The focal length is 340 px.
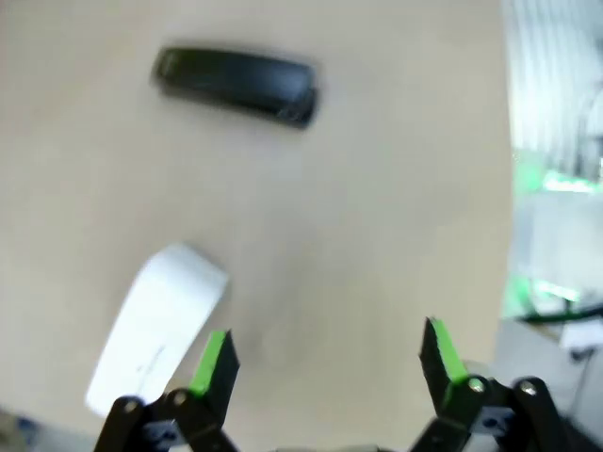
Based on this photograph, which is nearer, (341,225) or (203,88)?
(203,88)

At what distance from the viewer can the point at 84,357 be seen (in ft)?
0.835

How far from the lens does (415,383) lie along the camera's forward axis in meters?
0.289

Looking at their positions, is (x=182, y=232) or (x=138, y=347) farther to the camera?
(x=182, y=232)

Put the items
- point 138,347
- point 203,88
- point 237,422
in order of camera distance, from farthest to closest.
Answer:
point 237,422 > point 203,88 > point 138,347

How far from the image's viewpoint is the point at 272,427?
0.281m

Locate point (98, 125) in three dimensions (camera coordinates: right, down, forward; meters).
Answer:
(-0.172, -0.097, 0.231)

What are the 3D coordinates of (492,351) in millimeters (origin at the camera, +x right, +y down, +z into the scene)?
(183, 108, 294)

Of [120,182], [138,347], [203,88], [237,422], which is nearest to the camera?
[138,347]

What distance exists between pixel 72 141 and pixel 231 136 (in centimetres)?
14.1

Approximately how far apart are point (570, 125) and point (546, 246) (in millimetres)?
237

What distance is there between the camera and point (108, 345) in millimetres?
180

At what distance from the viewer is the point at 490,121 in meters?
0.263

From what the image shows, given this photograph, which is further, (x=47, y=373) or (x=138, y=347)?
(x=47, y=373)

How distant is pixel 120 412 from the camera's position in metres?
0.083

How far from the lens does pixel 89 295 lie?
249 millimetres

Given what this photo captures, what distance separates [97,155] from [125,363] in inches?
6.51

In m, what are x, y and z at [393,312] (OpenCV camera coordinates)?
(0.072, 0.058, 0.277)

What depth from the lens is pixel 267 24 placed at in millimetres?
234

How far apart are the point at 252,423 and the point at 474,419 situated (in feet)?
0.823

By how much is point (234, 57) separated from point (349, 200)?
0.135 metres

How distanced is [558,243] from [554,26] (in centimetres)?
39.6

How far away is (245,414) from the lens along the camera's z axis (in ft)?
0.906
